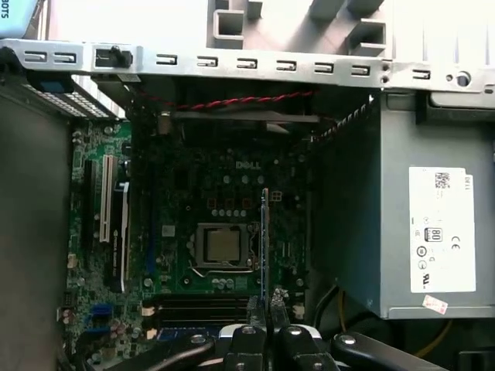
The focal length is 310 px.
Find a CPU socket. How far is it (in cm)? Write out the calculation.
Position in the image: (222, 243)
Opposite edges: (195, 246), (248, 246)
Size in the image = 248 - 195 = 53 px
Actual size ≈ 5.5 cm
Depth = focal length · actual size / size in the image = 310 · 5.5 / 53 = 32.2 cm
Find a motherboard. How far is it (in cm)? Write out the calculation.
Position in the image: (165, 227)
Opposite edges: (69, 239), (304, 255)
Size in the image = √((304 - 69)² + (255 - 239)²) = 236 px
Actual size ≈ 24.2 cm
Depth = focal length · actual size / size in the image = 310 · 24.2 / 236 = 31.8 cm
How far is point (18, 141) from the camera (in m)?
0.238
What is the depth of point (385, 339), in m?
0.338
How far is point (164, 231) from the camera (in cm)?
31.6
